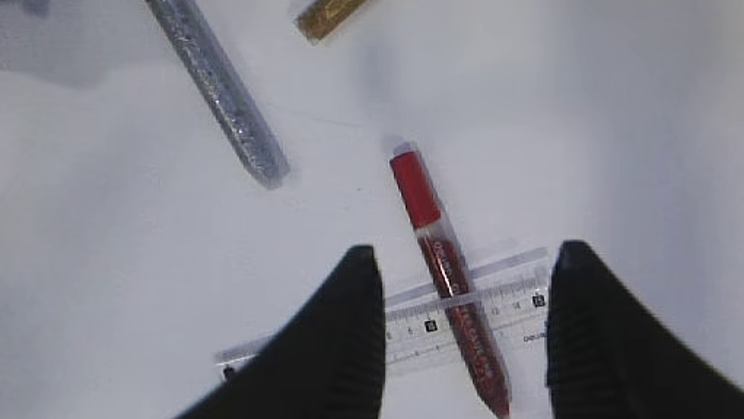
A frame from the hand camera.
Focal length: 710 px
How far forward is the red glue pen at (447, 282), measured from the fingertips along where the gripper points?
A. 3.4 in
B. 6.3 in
B. 6.3 in

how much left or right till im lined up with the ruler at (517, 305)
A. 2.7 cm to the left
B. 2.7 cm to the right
B. 2.7 cm to the right

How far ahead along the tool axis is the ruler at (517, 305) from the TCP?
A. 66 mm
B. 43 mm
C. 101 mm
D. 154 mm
D. 154 mm

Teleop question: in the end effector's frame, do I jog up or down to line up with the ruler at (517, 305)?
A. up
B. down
B. down

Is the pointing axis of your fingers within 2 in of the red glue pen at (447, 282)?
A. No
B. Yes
A. No

